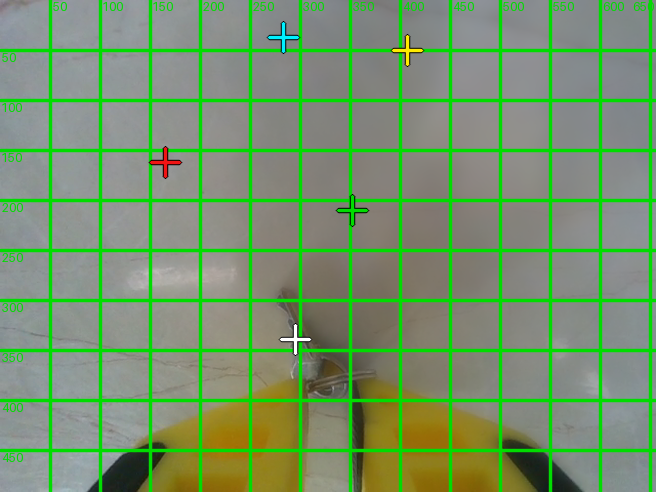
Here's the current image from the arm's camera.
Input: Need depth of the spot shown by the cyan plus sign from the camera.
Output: 2.6 in
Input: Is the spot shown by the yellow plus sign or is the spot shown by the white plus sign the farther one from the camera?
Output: the spot shown by the white plus sign
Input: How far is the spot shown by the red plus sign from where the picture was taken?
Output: 3.0 in
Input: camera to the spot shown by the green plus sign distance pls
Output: 3.1 in
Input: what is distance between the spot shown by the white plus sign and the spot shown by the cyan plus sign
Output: 2.4 in
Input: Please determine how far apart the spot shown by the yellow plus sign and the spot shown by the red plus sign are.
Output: 1.9 in
